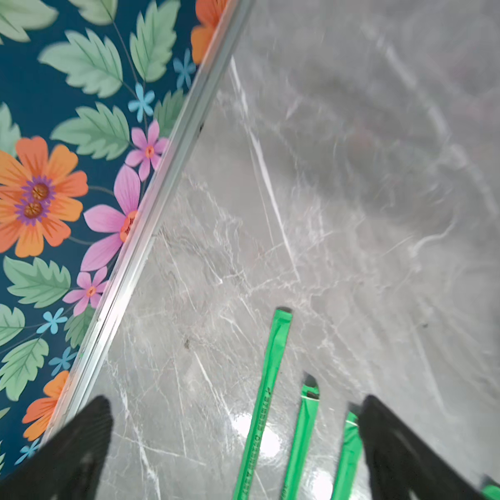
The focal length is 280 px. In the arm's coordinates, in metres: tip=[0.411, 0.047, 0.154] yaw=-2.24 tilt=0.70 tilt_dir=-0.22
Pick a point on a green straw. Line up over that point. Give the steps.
Green straw: pixel (282, 320)
Where the gripper would land: (299, 344)
Offset right in the image ≈ -0.012 m
Offset up in the image ≈ 0.017 m
Image right, in the arm's axes = (cos(yaw), sin(yaw)) = (cos(-2.24), sin(-2.24)) = (-0.620, -0.784)
Image up, in the arm's axes = (-sin(yaw), cos(yaw)) = (0.784, -0.620)
Move = offset right * image right + offset up * image up = -0.012 * (-0.620, -0.784) + 0.017 * (0.784, -0.620) = (0.021, -0.001) m
Target = tip + move = (0.411, 0.047) + (0.021, -0.001) = (0.432, 0.046) m
Length of the move = sqrt(0.021^2 + (-0.001)^2) = 0.021 m
Lined up to begin with (within 0.02 m)? 0.021 >= 0.02, so no
